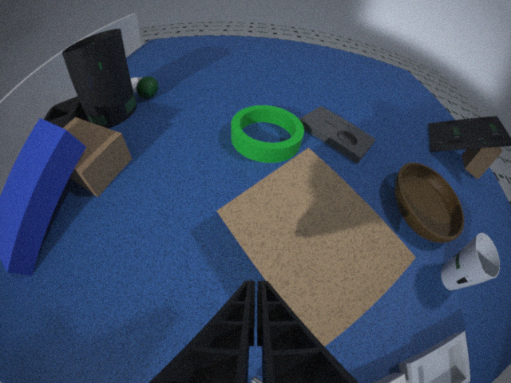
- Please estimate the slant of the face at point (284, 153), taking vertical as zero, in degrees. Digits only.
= 0
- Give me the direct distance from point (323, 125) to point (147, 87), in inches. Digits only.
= 12.0
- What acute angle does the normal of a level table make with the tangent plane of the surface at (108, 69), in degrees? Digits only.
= 1
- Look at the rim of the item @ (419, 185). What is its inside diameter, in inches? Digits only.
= 4.7
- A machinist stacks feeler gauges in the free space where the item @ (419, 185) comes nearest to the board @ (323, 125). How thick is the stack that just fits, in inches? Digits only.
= 2.2
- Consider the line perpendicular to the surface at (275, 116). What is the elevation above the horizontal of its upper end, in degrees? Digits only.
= 0
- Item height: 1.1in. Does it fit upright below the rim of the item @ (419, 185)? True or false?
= False.
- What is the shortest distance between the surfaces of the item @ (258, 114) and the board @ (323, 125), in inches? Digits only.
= 0.5
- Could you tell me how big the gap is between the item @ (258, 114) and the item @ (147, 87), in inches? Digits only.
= 6.9
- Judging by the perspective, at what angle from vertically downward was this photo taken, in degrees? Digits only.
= 37
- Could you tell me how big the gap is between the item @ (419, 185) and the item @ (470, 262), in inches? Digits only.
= 0.7
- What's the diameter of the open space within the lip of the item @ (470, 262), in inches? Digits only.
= 2.1
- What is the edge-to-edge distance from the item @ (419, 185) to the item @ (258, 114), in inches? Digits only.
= 5.5
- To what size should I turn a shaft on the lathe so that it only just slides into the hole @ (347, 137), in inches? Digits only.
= 1.3
